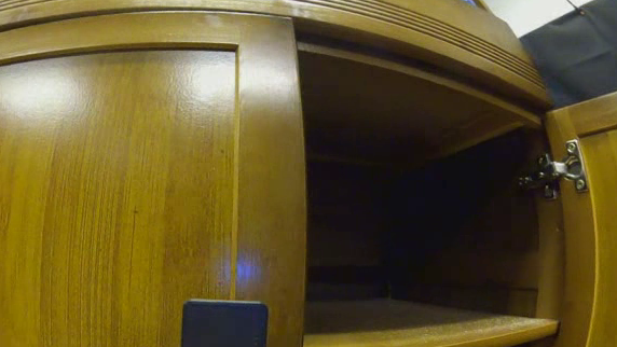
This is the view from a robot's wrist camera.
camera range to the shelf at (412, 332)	9.5 inches
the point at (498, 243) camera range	14.1 inches
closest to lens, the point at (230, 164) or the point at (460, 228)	The point at (230, 164)
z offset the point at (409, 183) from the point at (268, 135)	15.3 inches
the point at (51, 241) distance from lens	4.8 inches
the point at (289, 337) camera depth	5.6 inches
